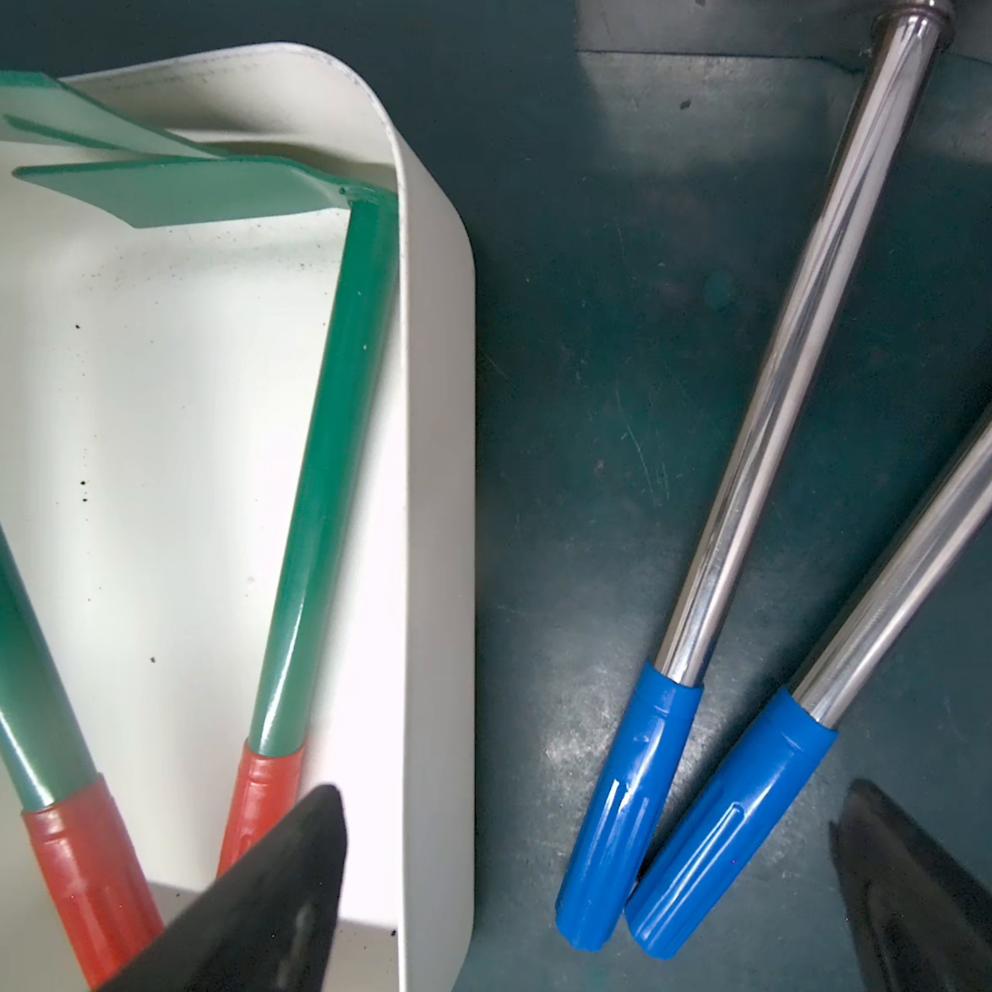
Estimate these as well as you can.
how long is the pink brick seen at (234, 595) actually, not in the image
Tell me briefly.
There isn't a pink brick in this view.

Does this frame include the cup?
Nope

The blue handles seen at (632, 825) width? Tell me briefly.
Close to 2.7 centimeters.

